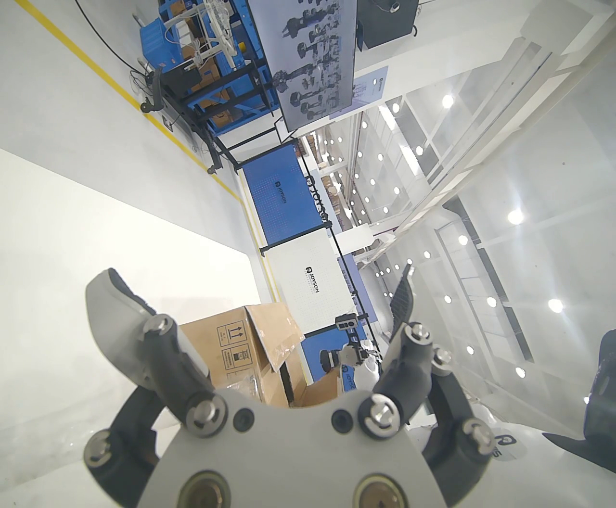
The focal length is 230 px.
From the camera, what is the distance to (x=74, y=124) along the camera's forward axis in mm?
1085

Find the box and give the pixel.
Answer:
(240, 346)

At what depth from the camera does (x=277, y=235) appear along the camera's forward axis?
343.9 centimetres

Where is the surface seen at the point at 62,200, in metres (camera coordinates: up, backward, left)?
(0.079, -0.294, 0.316)

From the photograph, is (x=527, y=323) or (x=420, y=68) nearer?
(x=420, y=68)

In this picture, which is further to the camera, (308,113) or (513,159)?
(513,159)

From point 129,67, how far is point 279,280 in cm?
271.2

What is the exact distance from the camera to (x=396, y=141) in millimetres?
5206

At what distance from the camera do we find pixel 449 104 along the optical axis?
378.7cm

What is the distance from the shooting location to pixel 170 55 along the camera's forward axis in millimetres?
1968

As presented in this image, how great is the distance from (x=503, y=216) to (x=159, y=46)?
5.790 m

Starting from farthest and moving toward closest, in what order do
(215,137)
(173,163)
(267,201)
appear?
1. (267,201)
2. (215,137)
3. (173,163)

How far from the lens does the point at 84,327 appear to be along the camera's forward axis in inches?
10.50

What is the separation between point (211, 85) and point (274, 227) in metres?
1.858

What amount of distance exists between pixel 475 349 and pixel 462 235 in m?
2.912

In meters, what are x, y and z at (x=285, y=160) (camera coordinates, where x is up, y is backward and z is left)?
(1.500, -3.543, 0.139)

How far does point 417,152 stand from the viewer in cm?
509.8

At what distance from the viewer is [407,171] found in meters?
5.465
